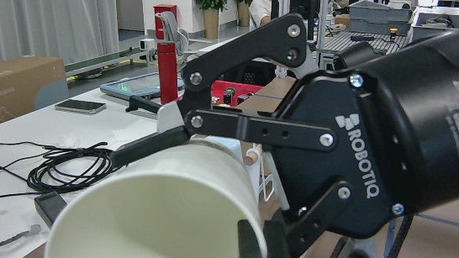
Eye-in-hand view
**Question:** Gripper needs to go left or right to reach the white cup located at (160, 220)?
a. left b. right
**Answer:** a. left

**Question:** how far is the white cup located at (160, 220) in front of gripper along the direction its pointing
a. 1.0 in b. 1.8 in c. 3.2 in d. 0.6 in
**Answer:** b. 1.8 in

